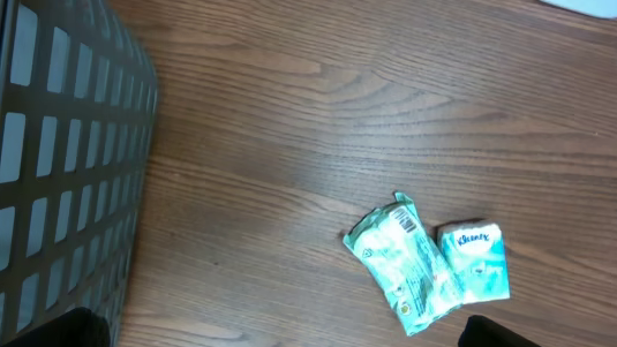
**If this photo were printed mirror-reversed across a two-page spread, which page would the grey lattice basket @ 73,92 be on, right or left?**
Right.

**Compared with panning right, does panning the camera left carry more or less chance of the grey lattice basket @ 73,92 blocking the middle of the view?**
More.

